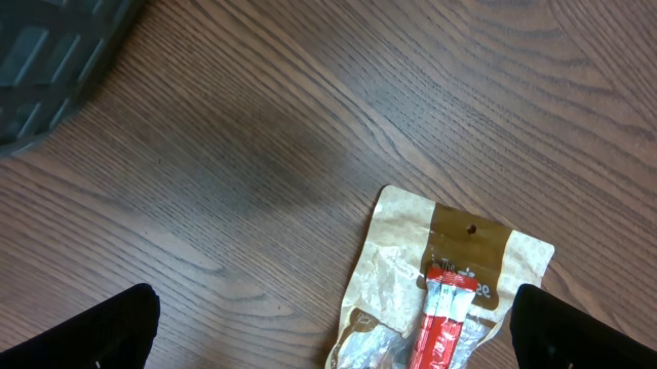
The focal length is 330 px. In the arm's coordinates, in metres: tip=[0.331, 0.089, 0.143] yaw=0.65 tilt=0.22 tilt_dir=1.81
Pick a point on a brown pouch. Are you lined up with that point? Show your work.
Brown pouch: pixel (423, 234)
Spot straight below the gripper: (309, 180)
Offset right in the image ≈ 0.085 m
Offset up in the image ≈ -0.041 m
Image right, in the arm's axes = (cos(yaw), sin(yaw)) = (cos(0.65), sin(0.65)) = (0.796, 0.605)
Image up, in the arm's axes = (-sin(yaw), cos(yaw)) = (-0.605, 0.796)
Move = offset right · image right + offset up · image up = 0.085 · (0.796, 0.605) + (-0.041) · (-0.605, 0.796) = (0.092, 0.019) m
New position = tip + move = (0.331, 0.089) + (0.092, 0.019) = (0.423, 0.108) m
Distance to move = √(0.092² + 0.019²) = 0.094 m
Lined up (within 0.02 m)? 0.094 ≥ 0.02, so no
